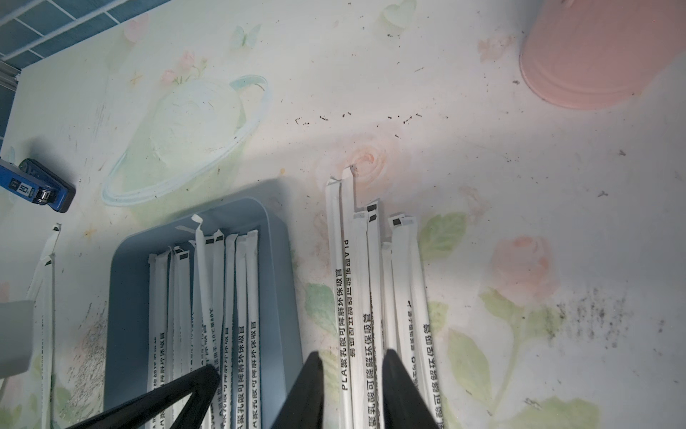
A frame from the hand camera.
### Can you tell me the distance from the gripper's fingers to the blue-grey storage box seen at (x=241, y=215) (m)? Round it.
0.18 m.

